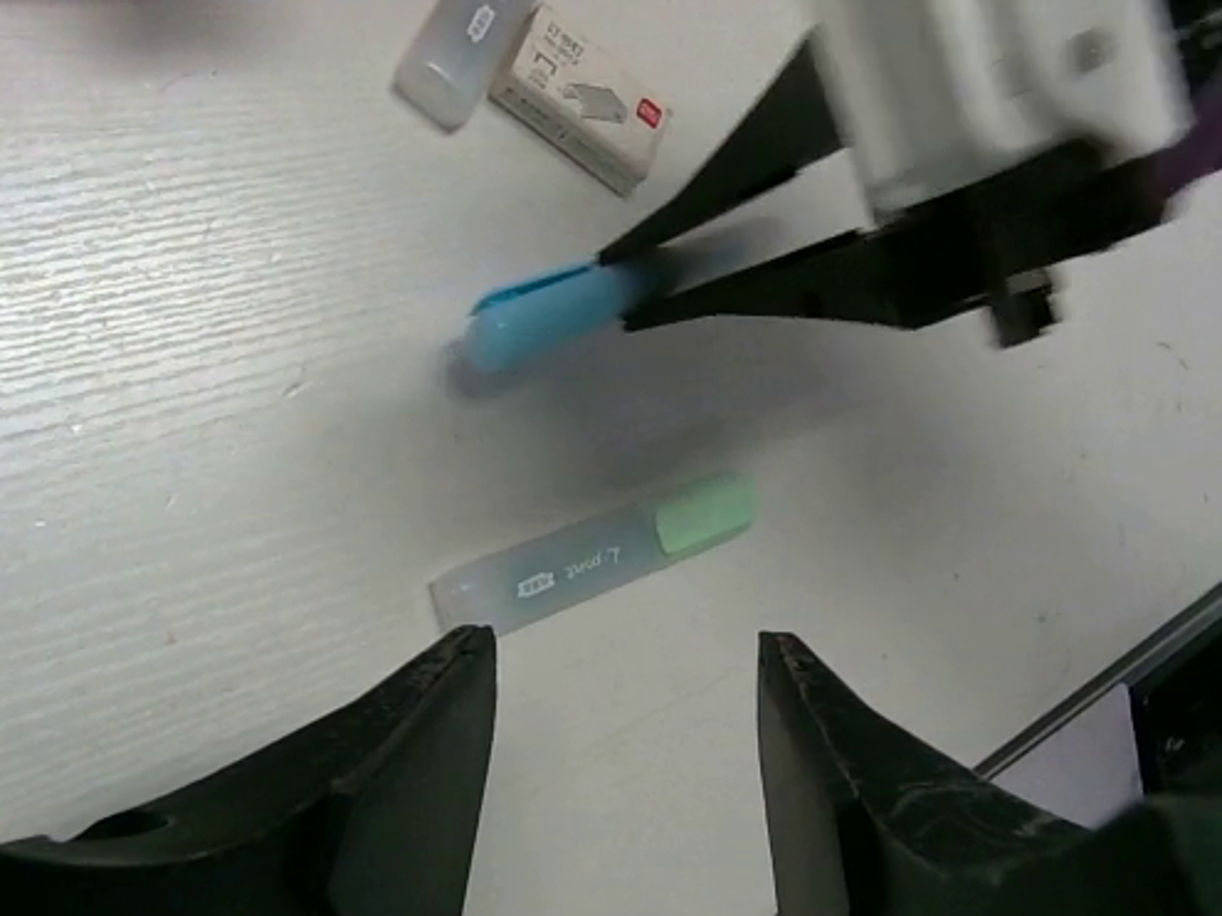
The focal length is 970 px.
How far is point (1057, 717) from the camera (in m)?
0.458
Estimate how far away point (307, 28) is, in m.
0.268
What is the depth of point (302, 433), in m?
0.265
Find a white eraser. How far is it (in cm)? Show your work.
Position in the image: (564, 87)
Opposite edges: (518, 50), (653, 155)
Span in the image = √((653 - 518)² + (155 - 50)²) = 171 px
Physical span ≈ 5.2 cm
Distance = focal length × physical span / span in the image = 970 × 5.2 / 171 = 29.5 cm
